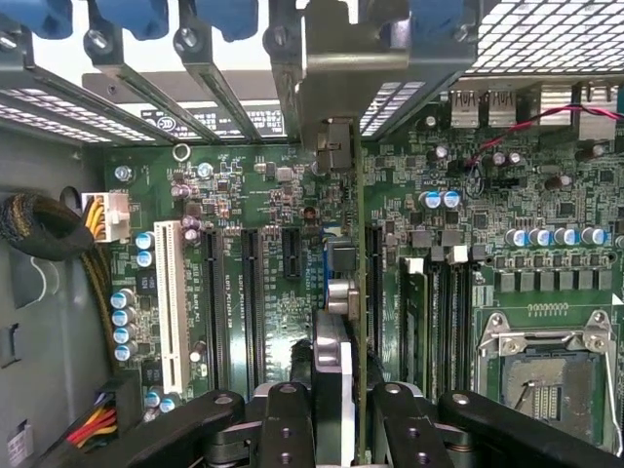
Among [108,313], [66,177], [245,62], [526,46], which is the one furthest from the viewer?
[108,313]

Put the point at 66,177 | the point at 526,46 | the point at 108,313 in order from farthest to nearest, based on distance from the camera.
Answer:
the point at 108,313
the point at 66,177
the point at 526,46

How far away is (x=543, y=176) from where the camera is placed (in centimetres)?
19.8

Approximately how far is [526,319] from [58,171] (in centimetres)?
24.2

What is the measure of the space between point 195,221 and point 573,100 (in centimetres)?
18.3

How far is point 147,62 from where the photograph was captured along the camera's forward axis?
0.090 meters

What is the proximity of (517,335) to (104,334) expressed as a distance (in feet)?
0.713

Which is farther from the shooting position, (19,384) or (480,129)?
(480,129)

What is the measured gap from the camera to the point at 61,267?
0.170 metres

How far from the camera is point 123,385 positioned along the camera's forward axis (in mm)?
186

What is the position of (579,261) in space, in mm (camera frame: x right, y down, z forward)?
(141, 12, 200)

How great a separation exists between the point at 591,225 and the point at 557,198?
0.024m

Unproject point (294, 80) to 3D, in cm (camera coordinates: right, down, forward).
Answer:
(-0.4, -4.2, 10.3)

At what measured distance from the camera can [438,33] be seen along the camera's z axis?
0.084 meters

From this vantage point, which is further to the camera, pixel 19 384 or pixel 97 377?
pixel 97 377

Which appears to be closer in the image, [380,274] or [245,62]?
[245,62]

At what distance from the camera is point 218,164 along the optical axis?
0.639ft

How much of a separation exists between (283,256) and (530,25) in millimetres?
135

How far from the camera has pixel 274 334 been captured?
20.1 cm

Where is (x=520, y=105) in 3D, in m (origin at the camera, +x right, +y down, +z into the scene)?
(0.098, -0.063, 0.179)

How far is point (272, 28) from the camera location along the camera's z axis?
0.278 feet

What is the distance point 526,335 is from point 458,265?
61mm

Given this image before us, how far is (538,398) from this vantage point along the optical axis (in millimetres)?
206
